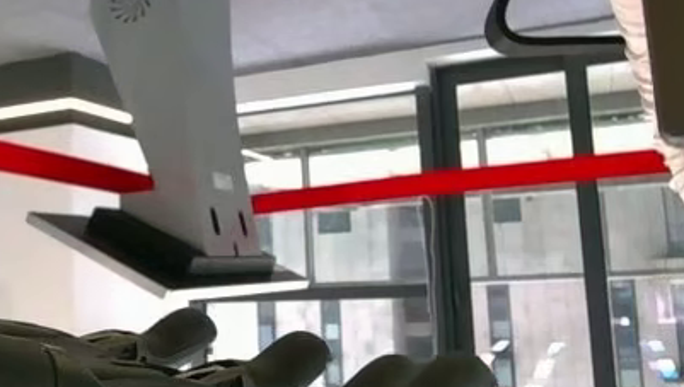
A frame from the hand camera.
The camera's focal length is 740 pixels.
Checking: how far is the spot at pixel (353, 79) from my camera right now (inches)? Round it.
Approximately 149in.
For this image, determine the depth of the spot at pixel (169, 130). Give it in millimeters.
Approximately 1278mm.
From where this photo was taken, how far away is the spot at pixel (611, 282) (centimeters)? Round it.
Approximately 354cm.
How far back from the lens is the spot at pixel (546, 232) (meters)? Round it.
Approximately 3.66m.
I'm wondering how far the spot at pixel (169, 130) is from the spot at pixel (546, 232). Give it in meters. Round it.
Approximately 2.73m.
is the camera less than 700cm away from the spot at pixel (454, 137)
Yep.
